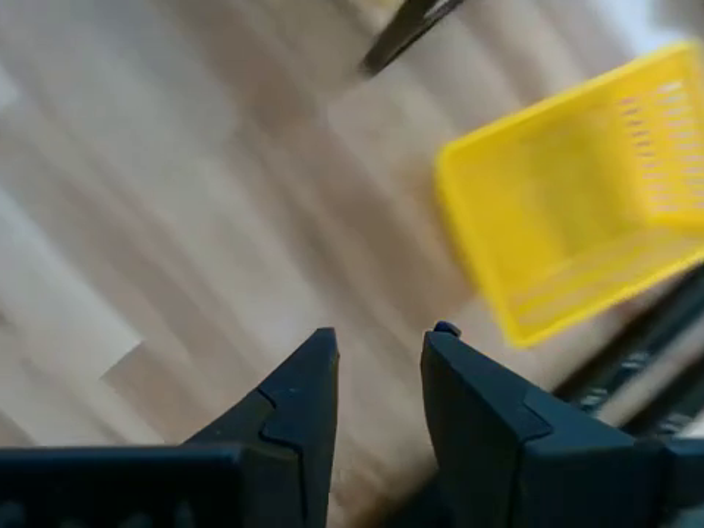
From the camera's point of view, is the surface at (385, 313) more than 140 mm away?
A. Yes B. No

A

From the camera's point of view, is the surface at (421, 301) more than 580 mm away?
A. Yes B. No

B

From the camera's point of view, is the surface at (166, 66) more than 400 mm away?
A. Yes B. No

B

From the camera's point of view, is the surface at (59, 280) more than 440 mm away?
A. Yes B. No

B

From the camera's point of view, is the surface at (684, 233) more than 200 mm away?
A. Yes B. No

A

